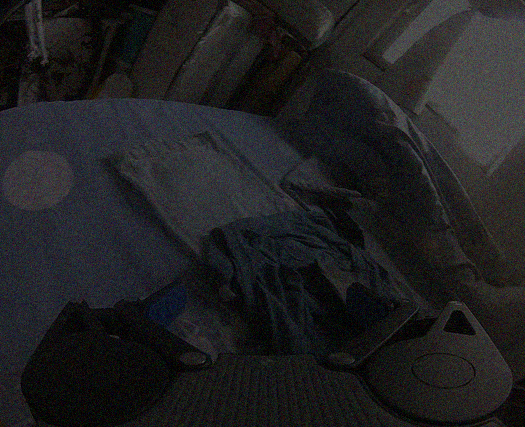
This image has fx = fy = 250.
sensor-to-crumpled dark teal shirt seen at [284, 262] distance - 307 mm
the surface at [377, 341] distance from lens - 63 mm
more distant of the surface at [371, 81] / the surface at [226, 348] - The surface at [371, 81]
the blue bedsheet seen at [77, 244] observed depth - 177 mm
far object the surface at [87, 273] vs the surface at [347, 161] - The surface at [347, 161]
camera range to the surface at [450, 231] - 586 mm
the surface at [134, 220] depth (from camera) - 232 mm
